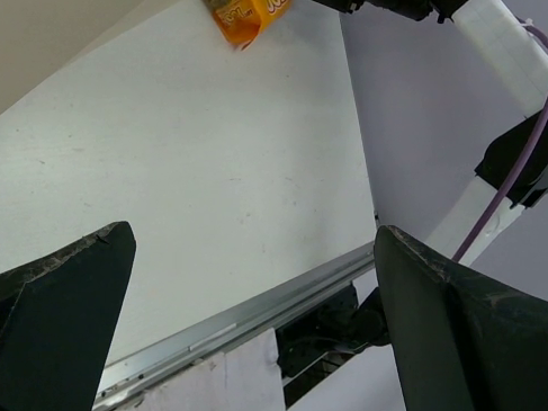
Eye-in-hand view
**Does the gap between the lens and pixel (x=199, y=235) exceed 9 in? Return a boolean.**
True

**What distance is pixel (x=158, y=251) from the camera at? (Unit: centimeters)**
About 48.1 cm.

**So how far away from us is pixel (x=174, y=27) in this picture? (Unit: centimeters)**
About 51.9 cm.

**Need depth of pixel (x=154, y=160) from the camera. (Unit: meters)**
About 0.485 m.

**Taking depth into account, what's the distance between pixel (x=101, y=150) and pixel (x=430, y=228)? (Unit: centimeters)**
About 61.9 cm.

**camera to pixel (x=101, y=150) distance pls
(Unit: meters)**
About 0.439 m.

